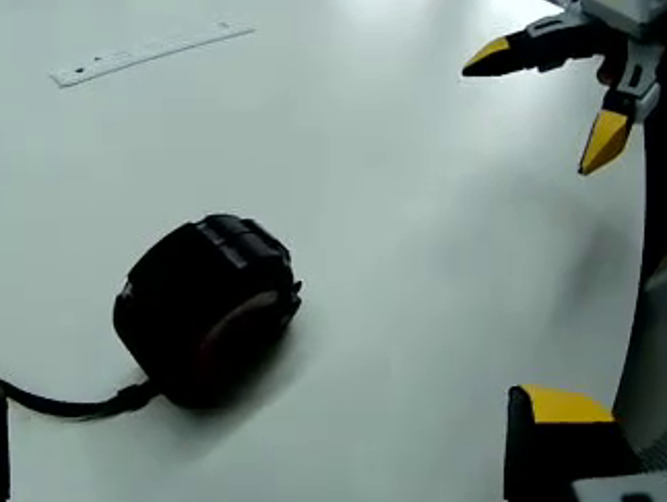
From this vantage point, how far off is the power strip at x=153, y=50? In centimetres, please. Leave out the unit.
46.1
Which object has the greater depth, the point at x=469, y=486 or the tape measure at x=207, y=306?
point at x=469, y=486
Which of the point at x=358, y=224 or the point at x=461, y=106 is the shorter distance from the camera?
point at x=358, y=224
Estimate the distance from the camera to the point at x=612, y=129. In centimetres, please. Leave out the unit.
23.8
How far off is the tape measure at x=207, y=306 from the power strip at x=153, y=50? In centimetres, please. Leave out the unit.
43.3
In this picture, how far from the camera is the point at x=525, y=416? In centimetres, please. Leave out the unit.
9.6
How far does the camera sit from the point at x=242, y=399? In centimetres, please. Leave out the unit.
21.4
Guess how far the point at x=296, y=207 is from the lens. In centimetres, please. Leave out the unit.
31.9
